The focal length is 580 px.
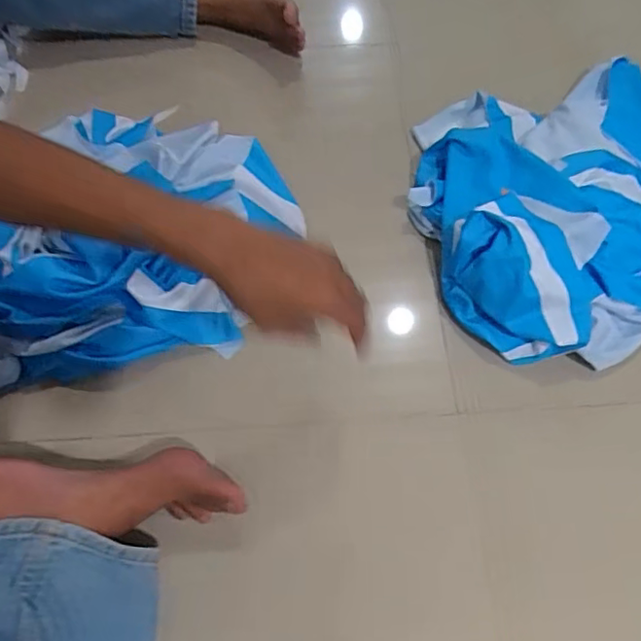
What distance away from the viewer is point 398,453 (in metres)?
0.59

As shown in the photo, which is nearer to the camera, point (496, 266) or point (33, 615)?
point (33, 615)

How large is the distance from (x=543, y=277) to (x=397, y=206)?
0.22 metres

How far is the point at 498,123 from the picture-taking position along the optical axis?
74.4cm

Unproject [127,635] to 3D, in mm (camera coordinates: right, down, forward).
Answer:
(-156, 255, 477)

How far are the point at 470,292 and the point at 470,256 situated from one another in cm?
3.8

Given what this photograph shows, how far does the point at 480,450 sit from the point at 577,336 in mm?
152

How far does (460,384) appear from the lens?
2.039 ft

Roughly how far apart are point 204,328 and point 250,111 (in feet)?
1.50

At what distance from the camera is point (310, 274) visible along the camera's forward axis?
1.459 ft

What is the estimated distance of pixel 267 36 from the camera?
0.88 m

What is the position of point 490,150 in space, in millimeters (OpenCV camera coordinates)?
(204, -204, 691)

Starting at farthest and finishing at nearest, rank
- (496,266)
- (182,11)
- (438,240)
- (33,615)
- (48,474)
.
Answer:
(182,11) → (438,240) → (496,266) → (48,474) → (33,615)

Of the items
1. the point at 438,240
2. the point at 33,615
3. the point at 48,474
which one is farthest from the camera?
the point at 438,240

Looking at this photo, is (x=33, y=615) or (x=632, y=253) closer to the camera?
(x=33, y=615)

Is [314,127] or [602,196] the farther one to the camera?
[314,127]

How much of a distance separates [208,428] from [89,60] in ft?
2.15

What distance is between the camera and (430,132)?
2.652 feet

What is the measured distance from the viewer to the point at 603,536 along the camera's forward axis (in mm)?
559

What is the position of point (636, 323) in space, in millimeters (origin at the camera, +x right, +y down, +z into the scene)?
(336, 3, 617)

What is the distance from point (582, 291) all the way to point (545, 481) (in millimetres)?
200

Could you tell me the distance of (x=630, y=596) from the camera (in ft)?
1.76

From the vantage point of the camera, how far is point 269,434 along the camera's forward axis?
23.78 inches
